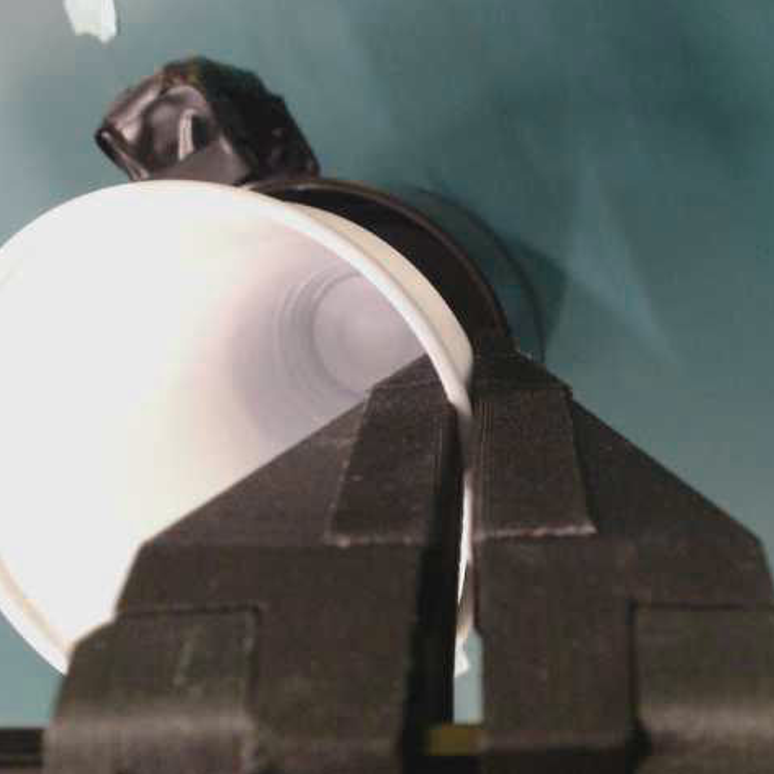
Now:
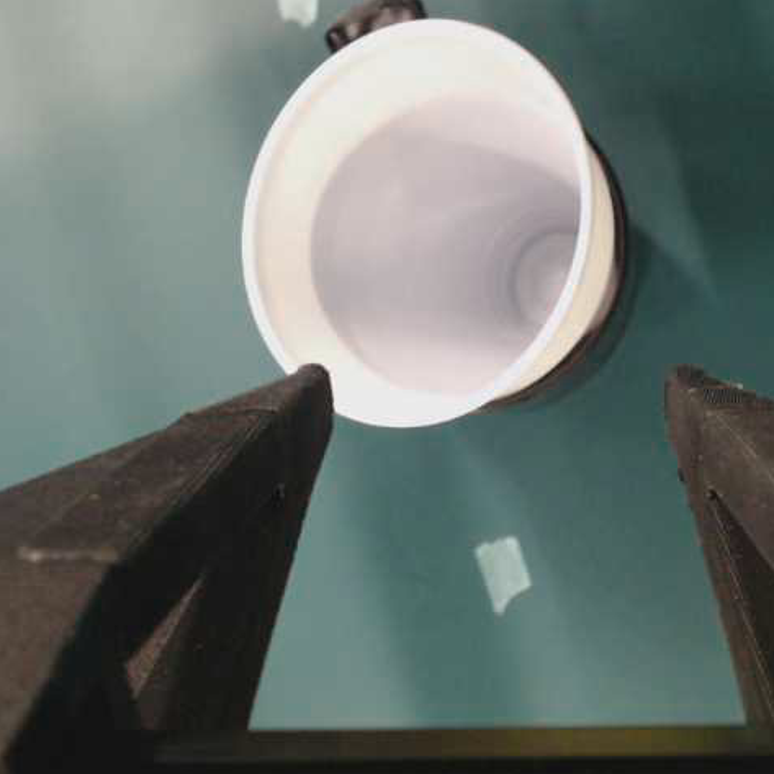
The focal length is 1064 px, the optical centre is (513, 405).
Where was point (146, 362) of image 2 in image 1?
out of view
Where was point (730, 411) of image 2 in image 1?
on the gripper
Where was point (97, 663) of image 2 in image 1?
on the gripper
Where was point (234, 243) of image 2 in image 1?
hidden
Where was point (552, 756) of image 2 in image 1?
on the gripper
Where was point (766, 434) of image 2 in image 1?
on the gripper
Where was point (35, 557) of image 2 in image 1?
on the gripper
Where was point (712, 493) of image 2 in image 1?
on the gripper
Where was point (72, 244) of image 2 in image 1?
out of view
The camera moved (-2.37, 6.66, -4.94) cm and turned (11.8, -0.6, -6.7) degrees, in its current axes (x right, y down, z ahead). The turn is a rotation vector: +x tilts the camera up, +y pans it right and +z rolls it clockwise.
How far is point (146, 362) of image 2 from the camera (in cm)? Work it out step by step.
In image 1: out of view, so can't triangulate
Depth by eye ~ 31.0 cm
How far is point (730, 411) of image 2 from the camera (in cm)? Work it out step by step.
In image 1: it moves with the camera, so can't triangulate
Depth by eye ~ 12.4 cm
